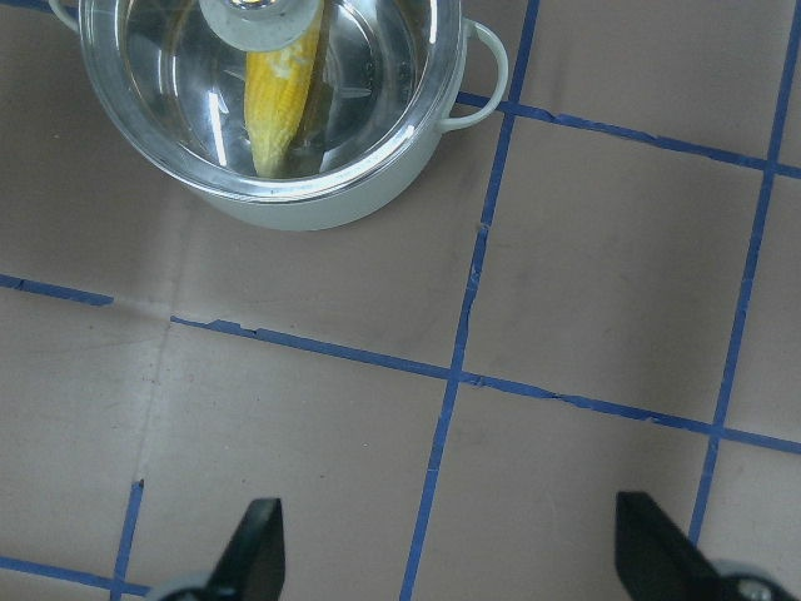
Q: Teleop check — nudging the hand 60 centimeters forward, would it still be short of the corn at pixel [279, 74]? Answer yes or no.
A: No
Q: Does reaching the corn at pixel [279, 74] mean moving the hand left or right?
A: Left
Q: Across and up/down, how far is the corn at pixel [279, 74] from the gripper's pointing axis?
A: 9.9 centimeters to the left; 18.7 centimeters up
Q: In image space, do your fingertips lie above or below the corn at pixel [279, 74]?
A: Below
